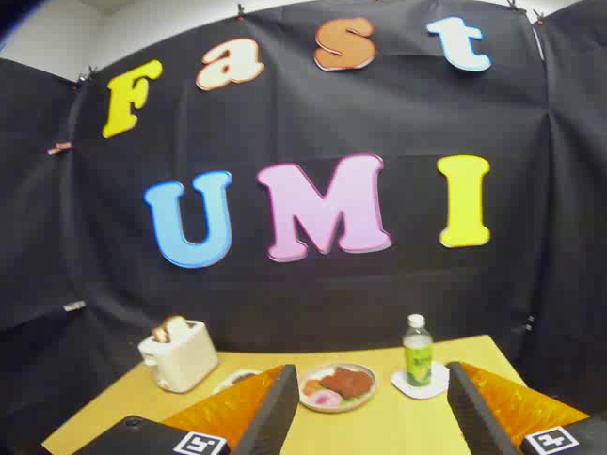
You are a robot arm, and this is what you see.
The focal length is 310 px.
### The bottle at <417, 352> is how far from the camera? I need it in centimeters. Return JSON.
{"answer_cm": 55.3}

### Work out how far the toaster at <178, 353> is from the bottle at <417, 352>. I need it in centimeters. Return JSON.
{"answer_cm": 61.7}

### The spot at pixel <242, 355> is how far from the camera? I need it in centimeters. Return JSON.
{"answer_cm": 96.8}

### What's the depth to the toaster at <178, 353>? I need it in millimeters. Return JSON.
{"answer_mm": 729}

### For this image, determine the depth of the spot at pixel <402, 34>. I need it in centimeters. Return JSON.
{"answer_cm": 79.7}

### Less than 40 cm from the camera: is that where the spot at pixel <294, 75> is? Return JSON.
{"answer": false}

